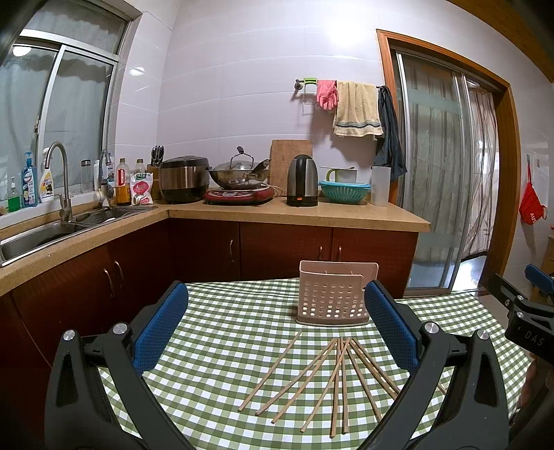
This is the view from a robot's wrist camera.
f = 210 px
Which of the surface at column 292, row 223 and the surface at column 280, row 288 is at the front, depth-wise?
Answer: The surface at column 280, row 288.
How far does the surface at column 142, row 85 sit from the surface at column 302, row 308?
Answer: 176.8 centimeters.
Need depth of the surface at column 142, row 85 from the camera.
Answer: 112.3 centimeters.
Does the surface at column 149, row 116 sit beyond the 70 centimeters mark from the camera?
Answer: Yep.
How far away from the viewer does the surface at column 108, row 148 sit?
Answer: 104.4 centimeters.
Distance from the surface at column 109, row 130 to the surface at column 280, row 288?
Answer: 146.9 centimeters.
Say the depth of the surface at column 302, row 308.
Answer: 46.7 centimeters.
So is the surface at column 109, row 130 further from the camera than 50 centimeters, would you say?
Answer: Yep.
